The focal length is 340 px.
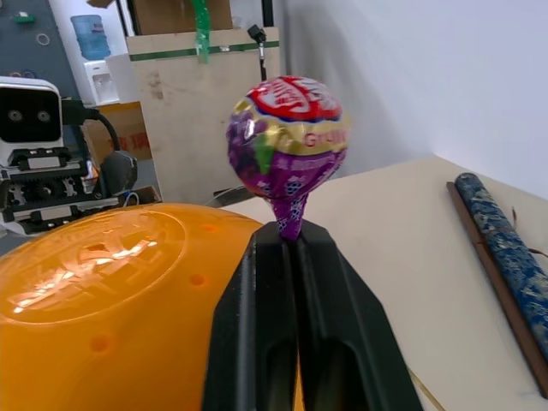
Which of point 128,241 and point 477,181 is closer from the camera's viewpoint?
point 128,241

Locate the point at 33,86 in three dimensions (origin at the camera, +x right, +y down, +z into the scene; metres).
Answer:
(-0.160, -0.079, 0.229)

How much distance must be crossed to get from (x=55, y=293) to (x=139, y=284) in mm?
28

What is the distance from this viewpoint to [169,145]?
3.138 feet

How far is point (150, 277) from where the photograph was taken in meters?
0.099

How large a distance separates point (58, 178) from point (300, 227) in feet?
0.738

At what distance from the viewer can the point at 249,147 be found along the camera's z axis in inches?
3.03

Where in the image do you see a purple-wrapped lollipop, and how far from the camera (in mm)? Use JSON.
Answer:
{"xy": [286, 140], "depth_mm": 74}

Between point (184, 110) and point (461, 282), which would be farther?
point (184, 110)

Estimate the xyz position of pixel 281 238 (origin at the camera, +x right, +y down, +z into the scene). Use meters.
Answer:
(0.003, 0.009, 0.084)

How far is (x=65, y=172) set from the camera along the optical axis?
244 millimetres

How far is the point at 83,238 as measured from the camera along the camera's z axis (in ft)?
0.393

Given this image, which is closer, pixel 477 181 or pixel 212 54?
pixel 477 181

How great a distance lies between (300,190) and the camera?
78mm

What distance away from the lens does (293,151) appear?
74 mm

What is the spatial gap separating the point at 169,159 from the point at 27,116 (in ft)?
2.463

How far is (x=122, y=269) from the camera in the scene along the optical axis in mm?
103

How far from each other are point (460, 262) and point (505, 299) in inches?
3.34
